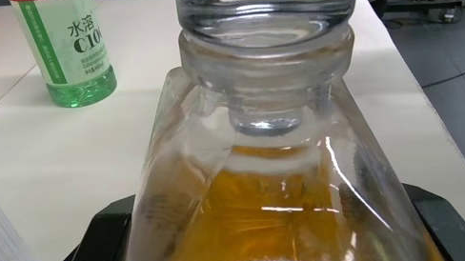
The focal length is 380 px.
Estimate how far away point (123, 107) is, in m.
0.331
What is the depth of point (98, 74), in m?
0.336
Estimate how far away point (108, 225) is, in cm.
7.1
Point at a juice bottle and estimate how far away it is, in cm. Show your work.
Pixel: (63, 41)
Opposite edges: (29, 47), (98, 24)
Size in the image = √((98 - 29)² + (47 - 24)²) = 73 px
True size ≈ 6.0 cm
Distance from the camera = focal length × true size / size in the image = 380 × 6.0 / 73 = 31.2 cm
